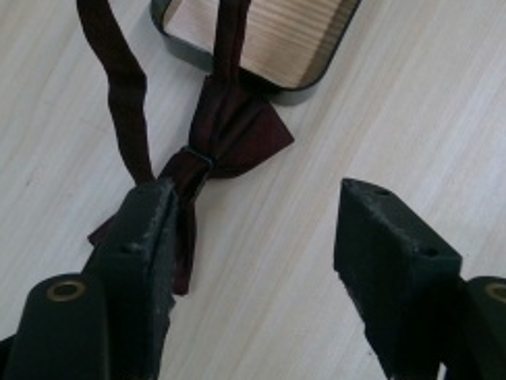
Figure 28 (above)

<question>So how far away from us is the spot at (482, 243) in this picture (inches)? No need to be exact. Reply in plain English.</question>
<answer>It's about 10 in away.</answer>
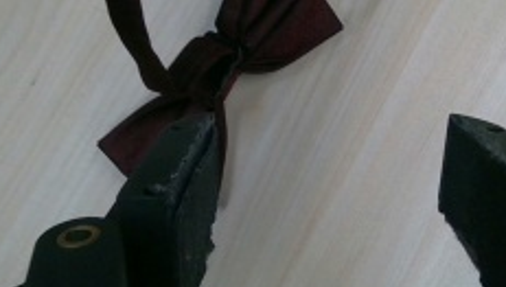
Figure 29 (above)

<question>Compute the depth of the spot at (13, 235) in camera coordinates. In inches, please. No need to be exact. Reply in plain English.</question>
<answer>9 in.</answer>
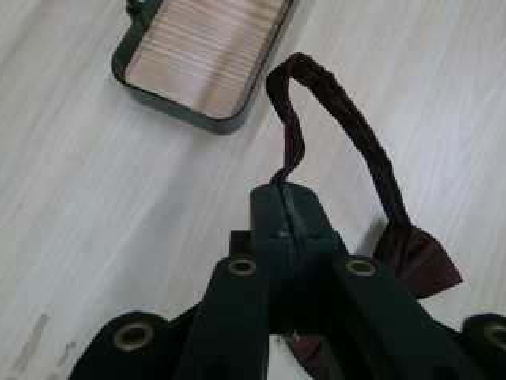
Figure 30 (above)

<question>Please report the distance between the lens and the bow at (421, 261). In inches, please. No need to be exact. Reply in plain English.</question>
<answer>9 in from the camera.</answer>
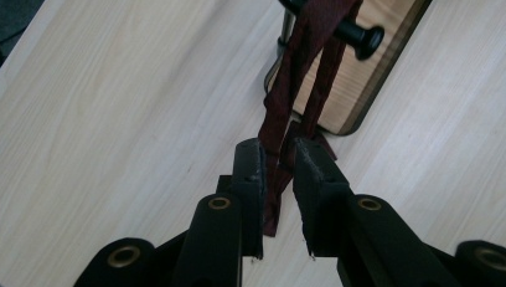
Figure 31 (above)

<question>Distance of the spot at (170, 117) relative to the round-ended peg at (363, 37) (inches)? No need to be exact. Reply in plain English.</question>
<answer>approx 9 in</answer>
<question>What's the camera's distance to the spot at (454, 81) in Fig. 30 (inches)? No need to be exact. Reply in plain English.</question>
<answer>Its depth is about 11 in.</answer>
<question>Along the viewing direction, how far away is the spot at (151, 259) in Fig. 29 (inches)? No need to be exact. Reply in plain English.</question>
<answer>It's roughly 3 in from the lens.</answer>
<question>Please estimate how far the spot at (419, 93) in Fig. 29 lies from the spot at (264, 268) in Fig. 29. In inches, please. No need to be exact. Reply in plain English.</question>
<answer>I get 4 in.</answer>
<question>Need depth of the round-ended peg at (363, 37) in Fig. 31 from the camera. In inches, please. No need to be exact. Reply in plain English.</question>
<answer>4 in or so.</answer>
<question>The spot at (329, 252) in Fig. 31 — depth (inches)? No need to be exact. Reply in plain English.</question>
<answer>Around 3 in.</answer>
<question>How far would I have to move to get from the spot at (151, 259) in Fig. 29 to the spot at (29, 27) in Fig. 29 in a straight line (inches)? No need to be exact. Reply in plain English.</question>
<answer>I'd say 8 in.</answer>
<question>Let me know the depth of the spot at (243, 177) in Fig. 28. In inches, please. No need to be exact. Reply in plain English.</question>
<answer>Roughly 10 in from the viewpoint.</answer>
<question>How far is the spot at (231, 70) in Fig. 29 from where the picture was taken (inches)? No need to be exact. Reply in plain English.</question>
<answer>Looks like 8 in.</answer>
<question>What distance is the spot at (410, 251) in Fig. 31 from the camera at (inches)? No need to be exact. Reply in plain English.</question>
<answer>The depth is 2 in.</answer>
